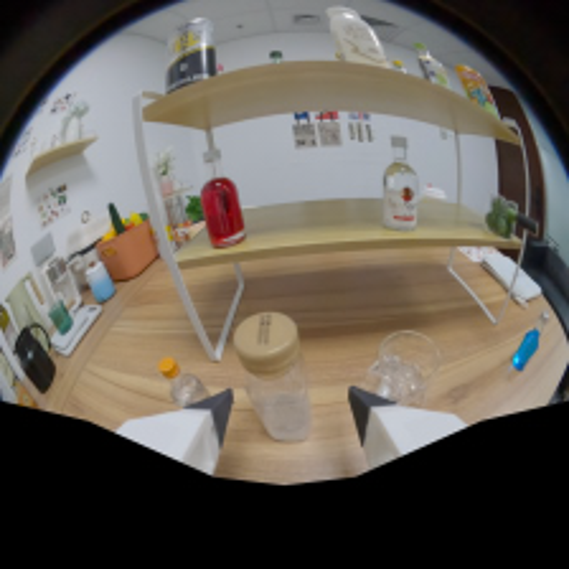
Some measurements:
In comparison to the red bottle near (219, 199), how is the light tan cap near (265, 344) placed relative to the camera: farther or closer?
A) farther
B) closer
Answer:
B)
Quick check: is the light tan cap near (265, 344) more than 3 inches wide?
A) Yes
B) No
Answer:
B)
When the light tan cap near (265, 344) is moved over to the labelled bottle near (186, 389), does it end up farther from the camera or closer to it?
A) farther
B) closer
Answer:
A)
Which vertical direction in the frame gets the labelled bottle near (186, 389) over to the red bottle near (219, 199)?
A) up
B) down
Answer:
A)
